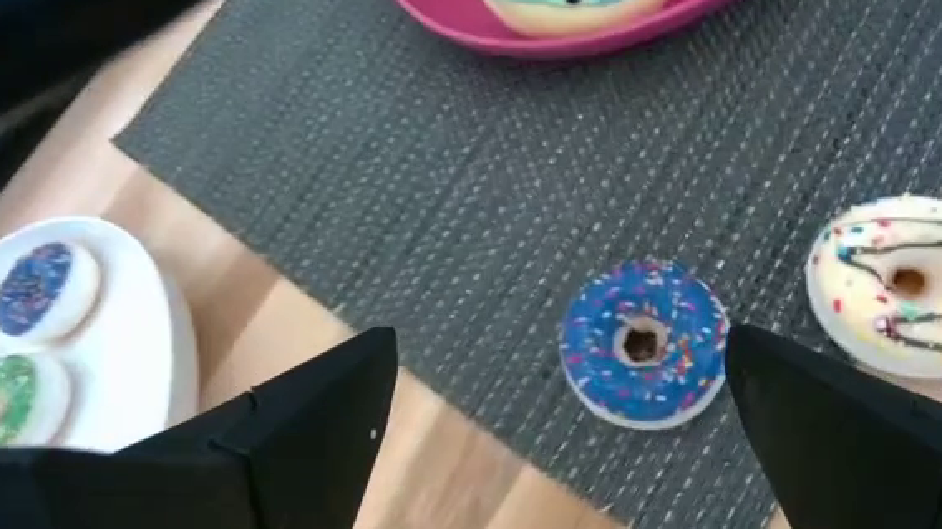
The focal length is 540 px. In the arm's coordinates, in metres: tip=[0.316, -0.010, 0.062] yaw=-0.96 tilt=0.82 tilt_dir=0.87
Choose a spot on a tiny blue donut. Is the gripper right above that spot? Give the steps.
Tiny blue donut: pixel (644, 340)
Where the gripper would land: (598, 395)
Error right in the picture ≈ 0.014 m
Error up in the picture ≈ 0.017 m
Picture right, in the arm's axes = (cos(yaw), sin(yaw)) = (cos(-0.96), sin(-0.96)) = (0.574, -0.819)
Picture up, in the arm's axes = (-sin(yaw), cos(yaw)) = (0.819, 0.574)
Move = error right × picture right + error up × picture up = 0.014 × (0.574, -0.819) + 0.017 × (0.819, 0.574) = (0.022, -0.002) m
Target = tip + move = (0.316, -0.010) + (0.022, -0.002) = (0.338, -0.012) m
Distance to move = √(0.022² + (-0.002)²) = 0.022 m
Lined up (within 0.02 m)? 0.022 ≥ 0.02, so no
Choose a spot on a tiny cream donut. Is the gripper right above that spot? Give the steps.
Tiny cream donut: pixel (914, 284)
Where the gripper would land: (598, 395)
Error right in the picture ≈ 0.085 m
Error up in the picture ≈ 0.024 m
Picture right, in the arm's axes = (cos(yaw), sin(yaw)) = (cos(-0.96), sin(-0.96)) = (0.574, -0.819)
Picture up, in the arm's axes = (-sin(yaw), cos(yaw)) = (0.819, 0.574)
Move = error right × picture right + error up × picture up = 0.085 × (0.574, -0.819) + 0.024 × (0.819, 0.574) = (0.068, -0.056) m
Target = tip + move = (0.316, -0.010) + (0.068, -0.056) = (0.384, -0.066) m
Distance to move = √(0.068² + (-0.056)²) = 0.088 m
Lined up (within 0.02 m)? 0.088 ≥ 0.02, so no
